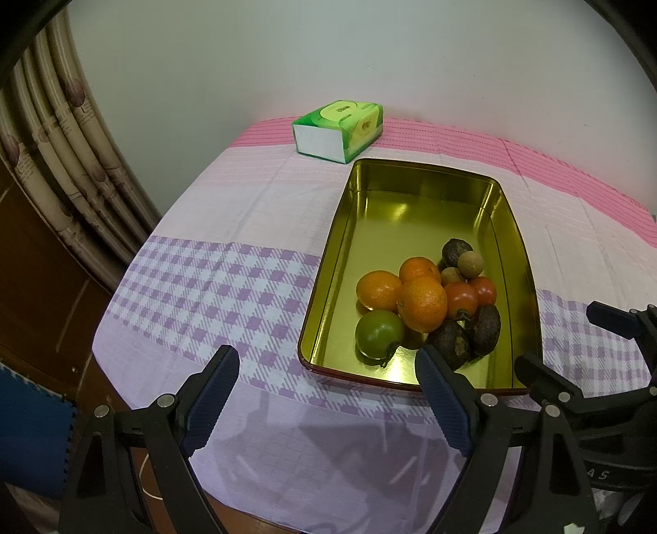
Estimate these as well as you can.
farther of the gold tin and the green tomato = The gold tin
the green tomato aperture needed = 3 centimetres
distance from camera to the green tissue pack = 31 centimetres
